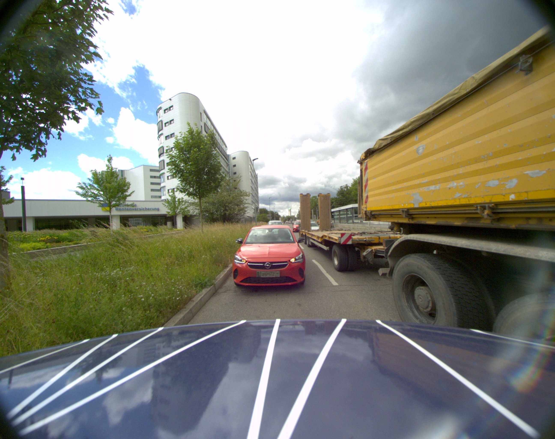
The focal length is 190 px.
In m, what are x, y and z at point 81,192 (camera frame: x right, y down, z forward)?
(-14.77, -2.17, 14.61)

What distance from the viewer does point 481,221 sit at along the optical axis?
4.86 ft

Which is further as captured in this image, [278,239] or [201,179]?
[201,179]

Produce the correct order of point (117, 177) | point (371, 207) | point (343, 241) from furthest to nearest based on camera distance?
point (117, 177)
point (343, 241)
point (371, 207)

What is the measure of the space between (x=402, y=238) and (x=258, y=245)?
14.2 feet

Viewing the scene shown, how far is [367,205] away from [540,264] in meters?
1.98

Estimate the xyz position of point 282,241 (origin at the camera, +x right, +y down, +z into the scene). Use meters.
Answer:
(0.12, 0.61, 6.10)

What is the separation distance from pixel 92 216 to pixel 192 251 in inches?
1626

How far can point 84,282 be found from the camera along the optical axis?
13.7 ft

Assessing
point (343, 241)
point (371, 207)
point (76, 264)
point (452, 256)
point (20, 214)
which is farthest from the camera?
point (20, 214)

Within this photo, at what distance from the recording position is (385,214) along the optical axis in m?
2.79

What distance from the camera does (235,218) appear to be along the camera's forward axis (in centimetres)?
2193

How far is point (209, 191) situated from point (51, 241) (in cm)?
1031

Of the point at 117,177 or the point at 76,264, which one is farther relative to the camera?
the point at 117,177

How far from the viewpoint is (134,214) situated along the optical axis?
34.2 meters

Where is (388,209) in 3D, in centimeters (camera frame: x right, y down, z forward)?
(152, -17, 269)

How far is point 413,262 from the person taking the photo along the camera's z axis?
282 cm

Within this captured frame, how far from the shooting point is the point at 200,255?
259 inches

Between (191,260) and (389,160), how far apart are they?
19.1 ft

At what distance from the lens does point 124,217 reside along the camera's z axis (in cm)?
3911

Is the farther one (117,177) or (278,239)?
(117,177)

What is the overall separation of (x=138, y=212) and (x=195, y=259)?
1415 inches

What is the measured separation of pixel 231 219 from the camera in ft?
68.9
